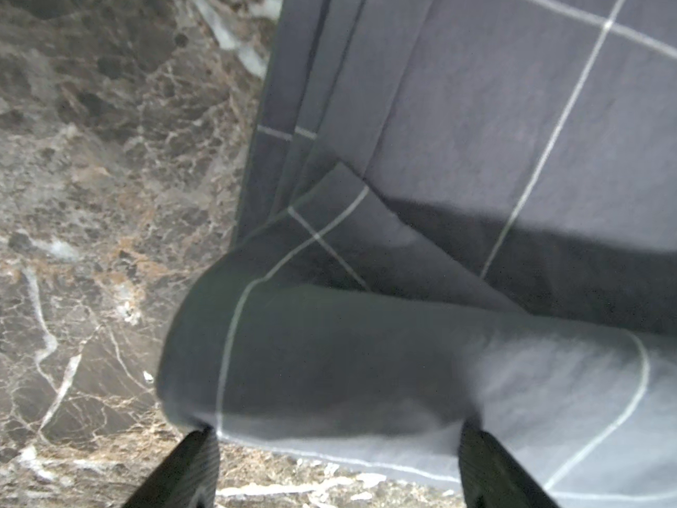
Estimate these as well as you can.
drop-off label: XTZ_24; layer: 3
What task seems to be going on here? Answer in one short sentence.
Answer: The gripper seems to be folding or unfolding a cloth.
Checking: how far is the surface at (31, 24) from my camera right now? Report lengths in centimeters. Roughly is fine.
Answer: 9
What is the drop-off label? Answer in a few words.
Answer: The label is XTZ_24.
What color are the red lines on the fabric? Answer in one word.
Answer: White
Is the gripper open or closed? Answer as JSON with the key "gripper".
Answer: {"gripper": "open"}
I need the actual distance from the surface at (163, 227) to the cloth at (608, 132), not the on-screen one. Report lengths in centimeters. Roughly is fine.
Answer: 13
